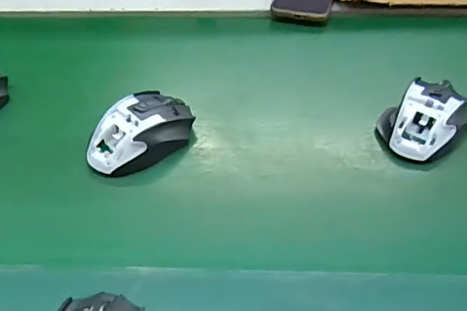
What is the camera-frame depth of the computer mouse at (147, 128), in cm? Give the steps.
Edge pixels: (88, 164), (186, 104)
True size across the line of sight ≈ 11.6 cm
Size in the image = √((186 − 88)² + (164 − 104)²) = 115 px
Focal length ≈ 480 px
Distance = focal length × true size ÷ size in the image = 480 × 11.6 ÷ 115 = 48.4 cm
